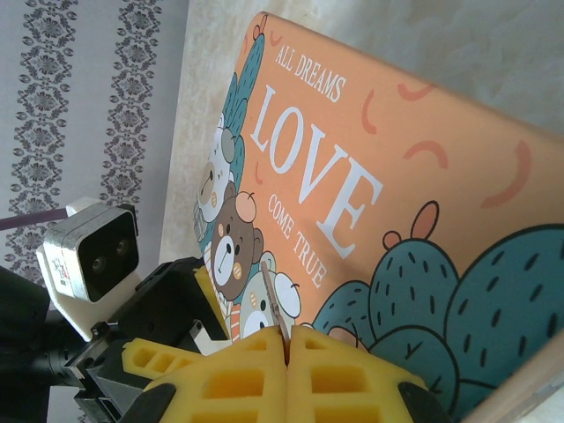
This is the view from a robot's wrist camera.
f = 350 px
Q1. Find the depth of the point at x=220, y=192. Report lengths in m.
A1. 0.181 m

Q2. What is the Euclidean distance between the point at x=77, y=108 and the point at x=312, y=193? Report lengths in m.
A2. 0.644 m

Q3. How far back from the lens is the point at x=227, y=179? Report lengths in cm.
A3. 17.4 cm

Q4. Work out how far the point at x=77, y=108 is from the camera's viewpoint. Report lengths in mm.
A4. 606 mm

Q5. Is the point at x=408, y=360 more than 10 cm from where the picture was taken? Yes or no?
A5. No

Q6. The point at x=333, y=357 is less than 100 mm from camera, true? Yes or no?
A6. Yes

